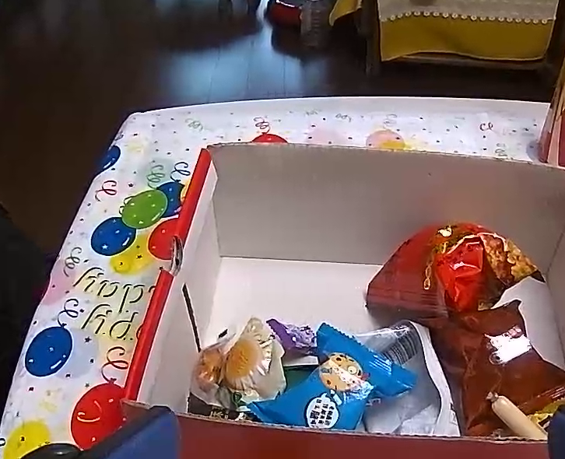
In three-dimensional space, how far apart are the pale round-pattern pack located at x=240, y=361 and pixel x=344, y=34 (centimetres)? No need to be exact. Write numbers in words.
Two hundred thirty-two centimetres.
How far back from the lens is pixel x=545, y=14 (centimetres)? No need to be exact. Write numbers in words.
One hundred eighty-nine centimetres.
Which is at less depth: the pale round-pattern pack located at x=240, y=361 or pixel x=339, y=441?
Pixel x=339, y=441.
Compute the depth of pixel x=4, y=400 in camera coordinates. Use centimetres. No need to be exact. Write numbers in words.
Fifty-six centimetres.
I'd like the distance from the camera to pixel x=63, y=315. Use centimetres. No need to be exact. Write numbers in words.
Forty-four centimetres.
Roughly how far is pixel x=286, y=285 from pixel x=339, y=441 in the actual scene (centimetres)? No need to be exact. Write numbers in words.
Twenty-one centimetres.
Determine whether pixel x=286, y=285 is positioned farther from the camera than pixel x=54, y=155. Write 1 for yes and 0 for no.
0
